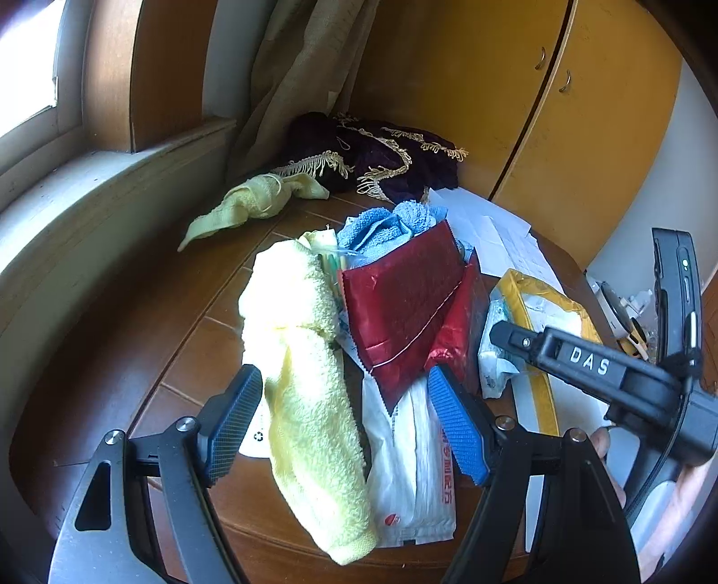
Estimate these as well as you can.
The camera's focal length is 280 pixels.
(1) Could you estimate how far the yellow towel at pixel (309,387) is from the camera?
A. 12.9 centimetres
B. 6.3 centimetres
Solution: A
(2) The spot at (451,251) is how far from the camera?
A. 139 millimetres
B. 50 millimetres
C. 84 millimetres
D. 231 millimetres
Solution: D
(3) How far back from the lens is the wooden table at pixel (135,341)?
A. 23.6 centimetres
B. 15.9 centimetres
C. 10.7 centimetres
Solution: B
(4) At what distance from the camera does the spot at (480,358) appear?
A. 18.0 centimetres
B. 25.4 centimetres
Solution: A
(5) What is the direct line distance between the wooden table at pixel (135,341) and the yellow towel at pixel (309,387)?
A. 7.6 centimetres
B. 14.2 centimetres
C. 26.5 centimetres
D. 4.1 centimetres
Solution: B
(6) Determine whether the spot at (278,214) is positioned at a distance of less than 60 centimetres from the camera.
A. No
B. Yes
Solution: B
